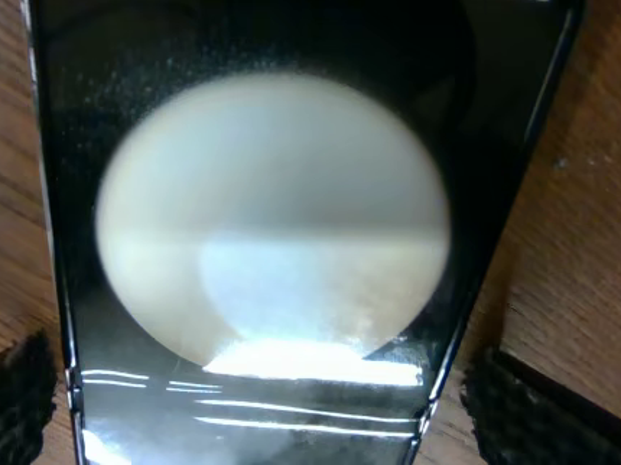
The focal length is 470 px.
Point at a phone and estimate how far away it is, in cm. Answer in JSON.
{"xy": [435, 25], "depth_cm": 6.6}
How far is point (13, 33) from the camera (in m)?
0.074
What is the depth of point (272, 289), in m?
0.082
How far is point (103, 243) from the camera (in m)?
0.081
